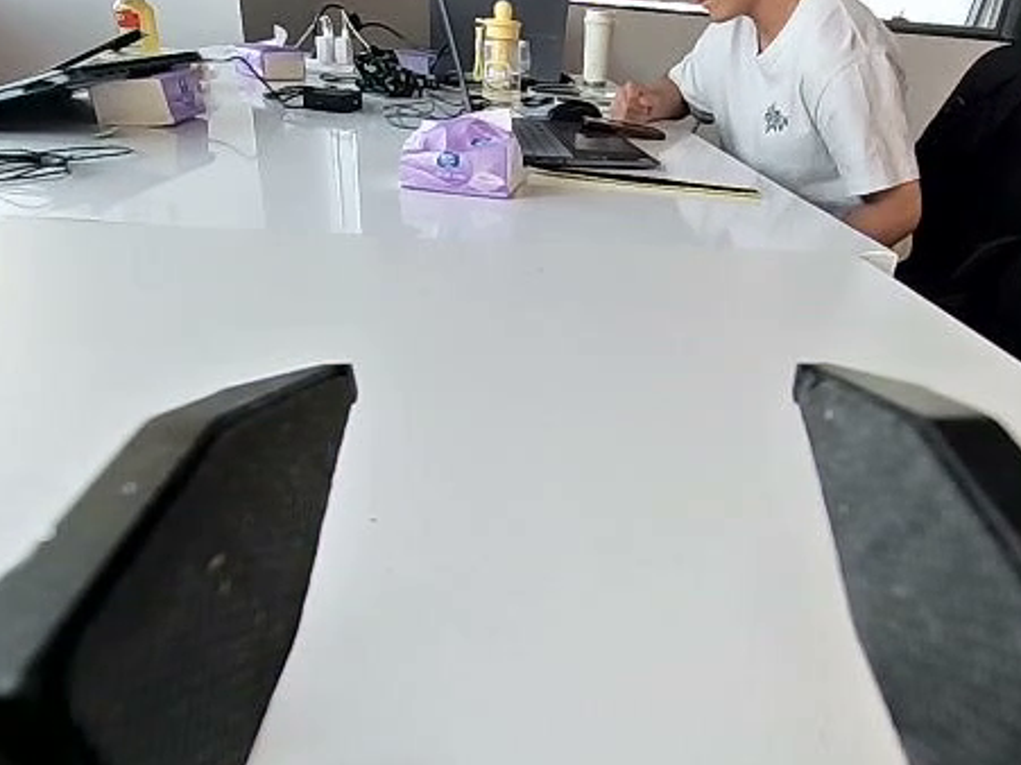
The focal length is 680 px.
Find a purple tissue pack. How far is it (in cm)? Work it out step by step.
Position in the image: (467, 155)
Endpoints: (404, 147), (521, 160)
Size in the image = sqrt((521 - 404)^2 + (160 - 147)^2) = 118 px
Actual size: about 10.7 cm
Depth = focal length * actual size / size in the image = 680 * 10.7 / 118 = 61.7 cm
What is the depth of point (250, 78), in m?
1.05
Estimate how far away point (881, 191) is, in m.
0.90
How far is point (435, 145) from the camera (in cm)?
62.8
